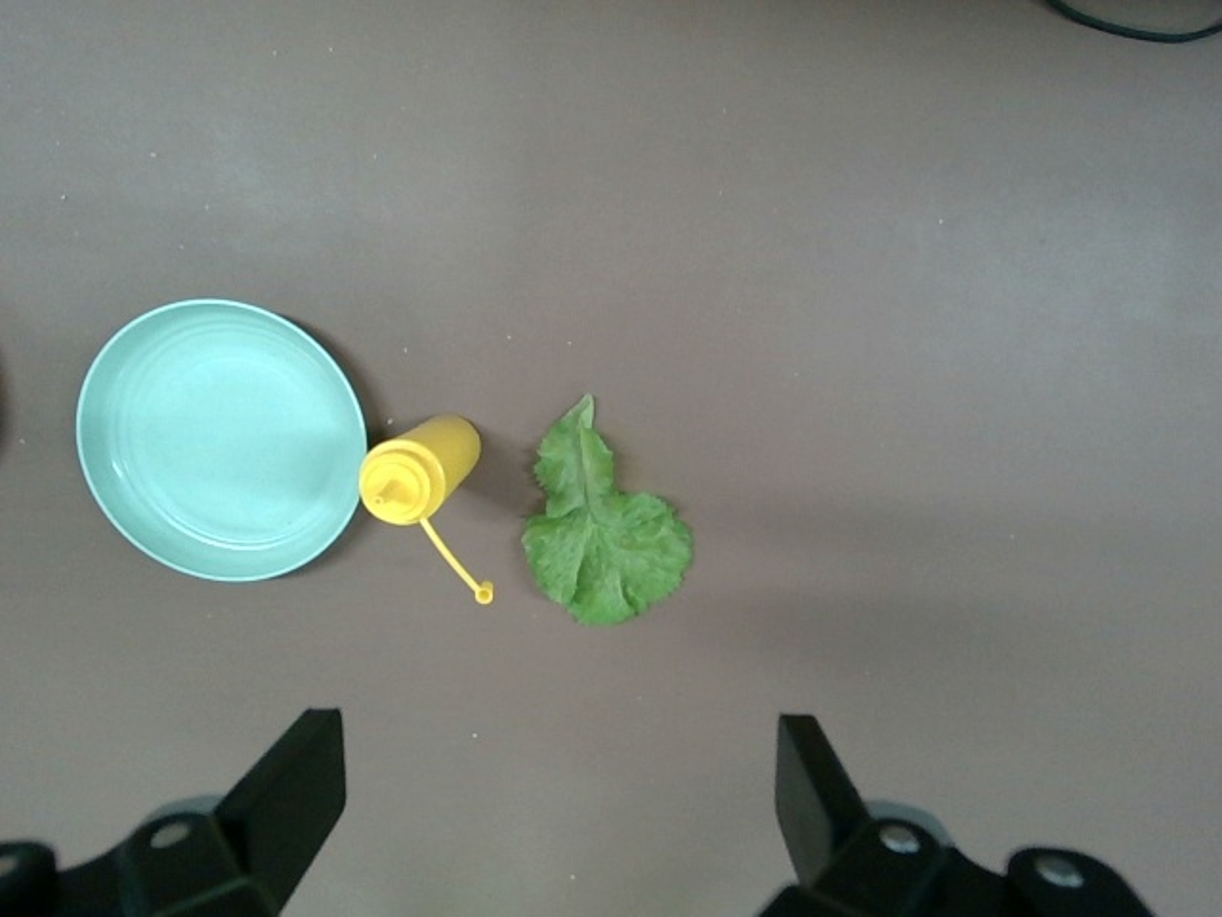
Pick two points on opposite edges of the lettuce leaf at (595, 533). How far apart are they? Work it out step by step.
True size ~ 14.5 cm
Opposite edges: (536, 453), (650, 607)
Size in pixels = sqrt((650 - 536)**2 + (607 - 453)**2) = 192 px
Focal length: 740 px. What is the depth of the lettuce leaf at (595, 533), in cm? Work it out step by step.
Distance = focal length * true size / size in pixels = 740 * 14.5 / 192 = 55.9 cm
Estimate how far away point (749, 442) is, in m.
0.545
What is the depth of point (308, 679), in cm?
57.1
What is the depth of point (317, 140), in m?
0.497
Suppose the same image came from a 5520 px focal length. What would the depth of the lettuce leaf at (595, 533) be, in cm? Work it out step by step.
Distance = focal length * true size / size in pixels = 5520 * 14.5 / 192 = 416.9 cm
